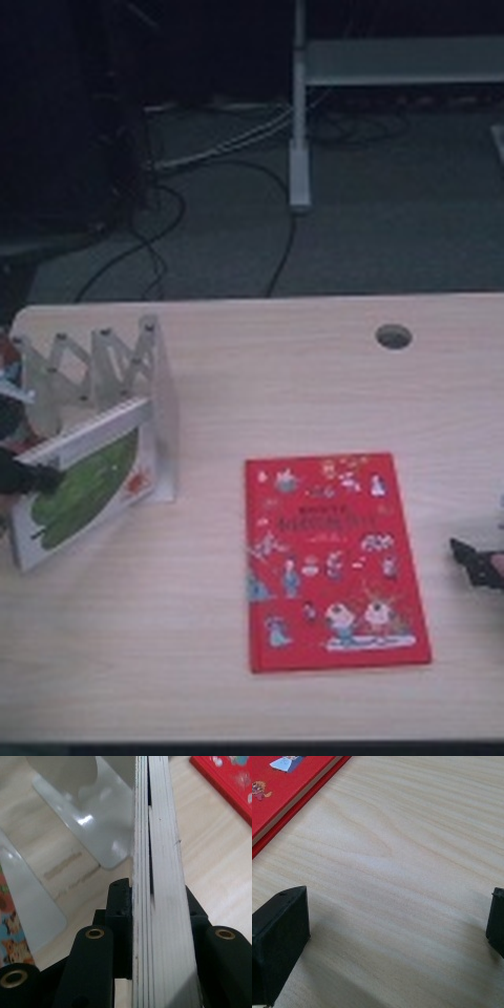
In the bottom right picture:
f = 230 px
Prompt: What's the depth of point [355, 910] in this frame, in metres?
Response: 0.107

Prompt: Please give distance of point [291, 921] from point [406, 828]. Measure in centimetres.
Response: 8.5

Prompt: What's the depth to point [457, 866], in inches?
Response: 4.7

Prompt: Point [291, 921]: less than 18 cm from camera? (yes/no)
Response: yes

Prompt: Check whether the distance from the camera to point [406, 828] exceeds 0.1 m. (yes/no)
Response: yes

